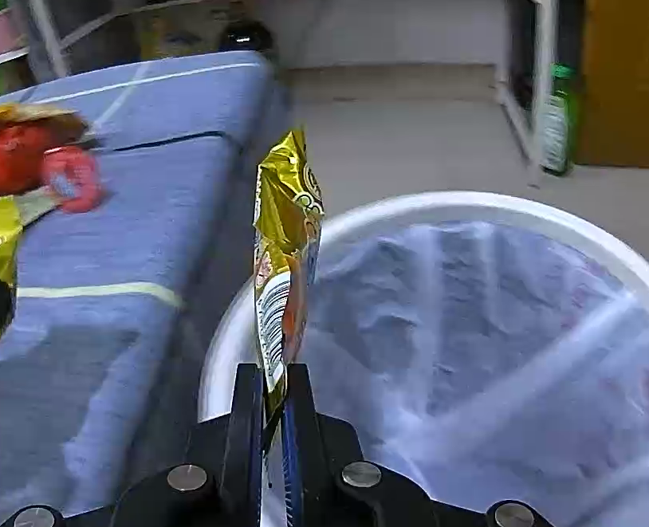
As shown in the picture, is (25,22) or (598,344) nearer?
(598,344)

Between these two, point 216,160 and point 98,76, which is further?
point 98,76

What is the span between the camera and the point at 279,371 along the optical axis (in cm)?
11.2

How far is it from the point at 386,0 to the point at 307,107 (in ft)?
1.232

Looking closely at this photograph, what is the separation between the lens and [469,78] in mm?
1262

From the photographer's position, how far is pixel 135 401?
0.192 metres

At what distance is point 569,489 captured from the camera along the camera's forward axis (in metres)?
0.253

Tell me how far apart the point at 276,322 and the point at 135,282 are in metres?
0.145

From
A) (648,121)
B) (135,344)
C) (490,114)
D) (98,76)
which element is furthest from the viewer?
(490,114)

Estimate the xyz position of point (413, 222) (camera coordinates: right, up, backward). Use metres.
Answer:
(0.053, 0.025, -0.290)

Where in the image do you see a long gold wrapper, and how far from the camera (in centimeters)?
[287, 249], 13.0 centimeters

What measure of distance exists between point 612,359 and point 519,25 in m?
1.039

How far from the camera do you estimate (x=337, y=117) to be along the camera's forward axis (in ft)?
4.143

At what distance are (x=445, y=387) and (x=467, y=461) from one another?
59mm

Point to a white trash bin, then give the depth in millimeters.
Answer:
(461, 329), 328 millimeters

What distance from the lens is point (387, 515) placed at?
2.76 inches

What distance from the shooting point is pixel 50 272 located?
252 mm

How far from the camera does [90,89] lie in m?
0.479

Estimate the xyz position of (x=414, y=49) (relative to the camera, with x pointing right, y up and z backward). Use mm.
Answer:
(259, 579, -1241)
